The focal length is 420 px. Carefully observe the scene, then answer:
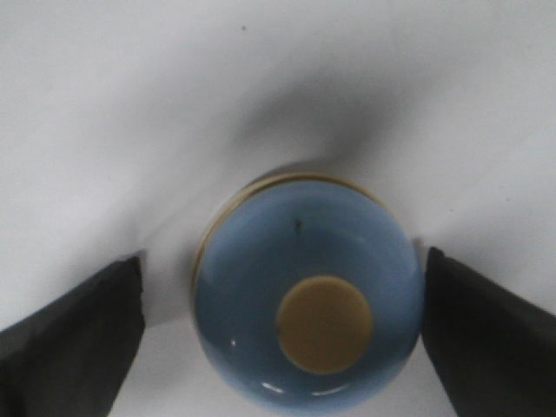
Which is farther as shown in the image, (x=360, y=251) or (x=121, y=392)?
(x=121, y=392)

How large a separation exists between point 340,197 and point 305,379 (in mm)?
41

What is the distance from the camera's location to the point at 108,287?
0.095m

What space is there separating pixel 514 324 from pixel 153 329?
9.4 centimetres

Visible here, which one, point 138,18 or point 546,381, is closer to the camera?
point 546,381

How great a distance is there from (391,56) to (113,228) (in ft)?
0.314

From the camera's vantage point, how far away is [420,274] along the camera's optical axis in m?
0.100

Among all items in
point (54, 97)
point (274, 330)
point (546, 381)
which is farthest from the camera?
point (54, 97)

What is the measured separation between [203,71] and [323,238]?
0.062 metres

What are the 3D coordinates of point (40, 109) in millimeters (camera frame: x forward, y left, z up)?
(121, 67, 22)

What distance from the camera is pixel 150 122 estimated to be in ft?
0.404

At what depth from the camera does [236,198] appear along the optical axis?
12.5 centimetres

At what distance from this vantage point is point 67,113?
122 mm

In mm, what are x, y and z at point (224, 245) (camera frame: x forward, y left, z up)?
(101, 13, -13)

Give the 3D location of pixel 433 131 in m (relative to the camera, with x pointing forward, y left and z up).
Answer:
(0.128, -0.046, 0.017)

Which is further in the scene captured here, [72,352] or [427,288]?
[427,288]

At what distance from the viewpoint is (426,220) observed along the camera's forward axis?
0.128 metres

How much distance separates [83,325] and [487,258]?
0.365 ft

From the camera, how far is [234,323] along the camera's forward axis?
0.095 m

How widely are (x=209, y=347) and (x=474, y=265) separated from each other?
0.270 ft

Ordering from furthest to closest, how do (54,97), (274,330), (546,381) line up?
(54,97)
(274,330)
(546,381)

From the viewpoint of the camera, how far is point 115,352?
0.316 ft

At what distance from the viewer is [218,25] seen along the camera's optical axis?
0.123 metres
